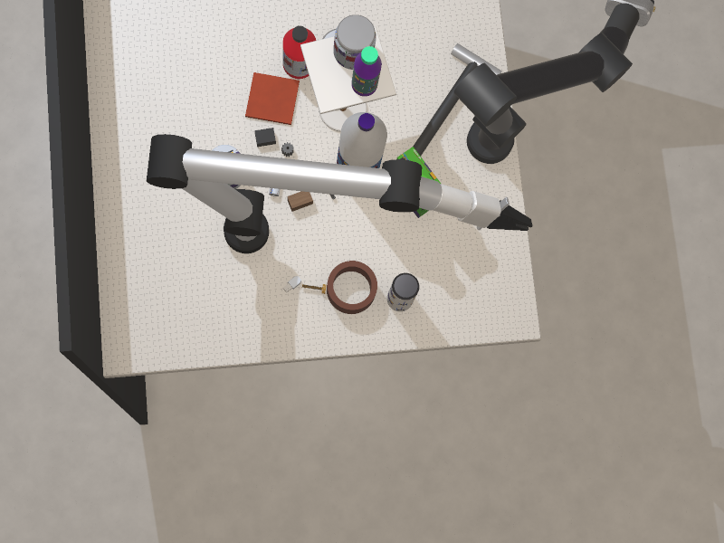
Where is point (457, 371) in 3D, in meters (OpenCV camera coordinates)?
(0.255, 0.267, 3.516)

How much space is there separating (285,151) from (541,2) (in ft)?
4.480

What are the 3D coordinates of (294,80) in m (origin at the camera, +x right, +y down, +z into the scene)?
(-0.140, -0.395, 2.731)

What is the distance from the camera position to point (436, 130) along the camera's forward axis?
2.714m

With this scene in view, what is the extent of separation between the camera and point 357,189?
2246mm

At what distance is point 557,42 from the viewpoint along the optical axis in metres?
3.731

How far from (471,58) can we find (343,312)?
598 millimetres

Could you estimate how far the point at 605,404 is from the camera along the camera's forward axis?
3.521 metres

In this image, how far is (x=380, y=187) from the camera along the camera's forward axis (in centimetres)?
224.9

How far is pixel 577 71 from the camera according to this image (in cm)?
231.0

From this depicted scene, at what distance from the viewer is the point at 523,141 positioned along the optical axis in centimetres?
366.2

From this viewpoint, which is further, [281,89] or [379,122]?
[281,89]

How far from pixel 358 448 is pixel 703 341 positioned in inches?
38.59

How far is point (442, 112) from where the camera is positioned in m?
2.717

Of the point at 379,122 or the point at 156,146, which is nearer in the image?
the point at 156,146

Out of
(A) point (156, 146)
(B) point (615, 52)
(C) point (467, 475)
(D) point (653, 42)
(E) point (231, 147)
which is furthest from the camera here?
(D) point (653, 42)

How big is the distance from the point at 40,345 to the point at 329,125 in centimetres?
119.0
